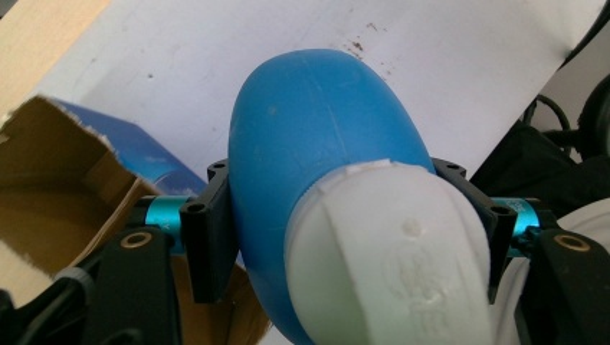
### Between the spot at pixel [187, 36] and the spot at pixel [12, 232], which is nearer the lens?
The spot at pixel [12, 232] is closest.

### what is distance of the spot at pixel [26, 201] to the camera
10.8 in from the camera.

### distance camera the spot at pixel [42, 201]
Depth: 11.4 in.

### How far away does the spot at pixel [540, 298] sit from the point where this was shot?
Close to 2.6 in.

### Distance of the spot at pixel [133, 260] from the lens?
Depth: 2.5 in.

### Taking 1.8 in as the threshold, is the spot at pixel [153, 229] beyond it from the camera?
yes

